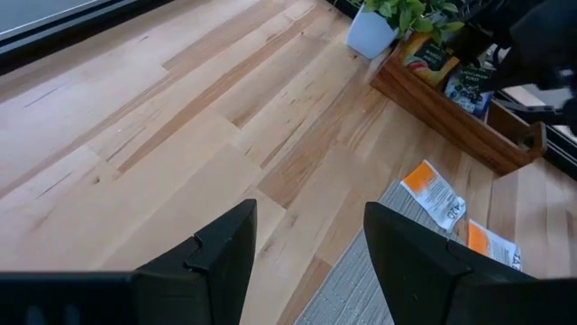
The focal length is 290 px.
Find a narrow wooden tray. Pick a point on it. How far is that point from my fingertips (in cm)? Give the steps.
Where the fingertips would meet: at (317, 215), depth: about 11.0 cm
Narrow wooden tray: at (491, 140), depth: about 40.4 cm
Ahead = object depth - fingertip depth = 40.4 - 11.0 = 29.4 cm
Right of the fingertips: about 27.2 cm
Down from the fingertips: about -5.3 cm
Distance = sqrt(ahead^2 + right^2 + down^2) = sqrt(29.4^2 + 27.2^2 + (-5.3)^2) = 40.4 cm
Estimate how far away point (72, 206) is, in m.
0.225
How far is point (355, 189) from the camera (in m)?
0.327
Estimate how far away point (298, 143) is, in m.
0.332
